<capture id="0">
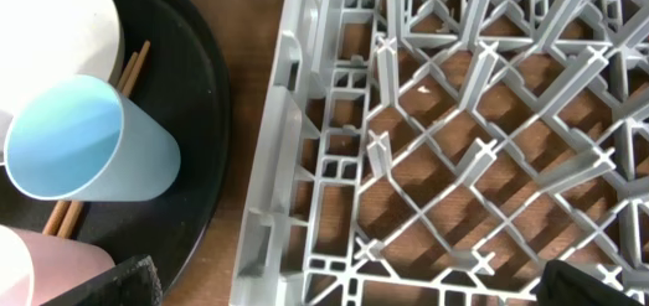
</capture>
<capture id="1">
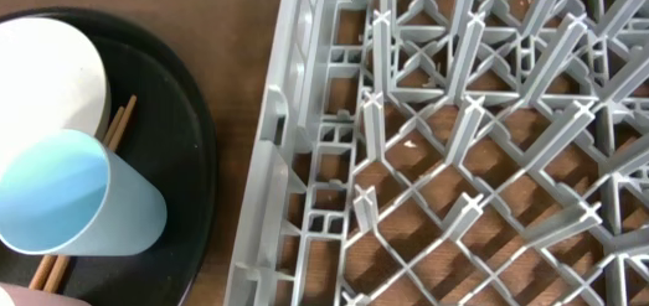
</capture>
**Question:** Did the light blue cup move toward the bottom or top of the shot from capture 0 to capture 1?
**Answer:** bottom

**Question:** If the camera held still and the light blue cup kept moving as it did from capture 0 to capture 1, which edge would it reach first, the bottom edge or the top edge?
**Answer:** the bottom edge

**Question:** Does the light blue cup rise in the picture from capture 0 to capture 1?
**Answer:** no

